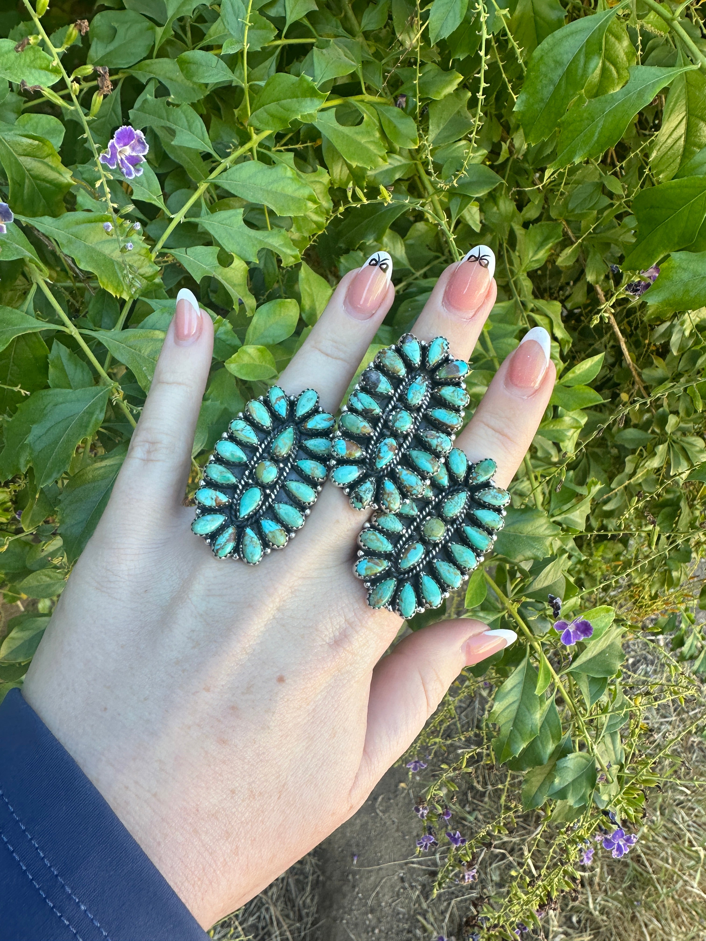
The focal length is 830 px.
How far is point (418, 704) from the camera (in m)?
0.311
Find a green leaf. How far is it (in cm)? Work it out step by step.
Position in the image: (610, 114)
Opposite edges: (552, 165), (693, 67)
Span in the image = √((693 - 552)² + (165 - 67)²) = 172 px
Physical span ≈ 5.0 cm
Distance = focal length × physical span / span in the image = 830 × 5.0 / 172 = 24.1 cm
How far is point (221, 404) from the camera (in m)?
0.290
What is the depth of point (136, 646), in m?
0.268
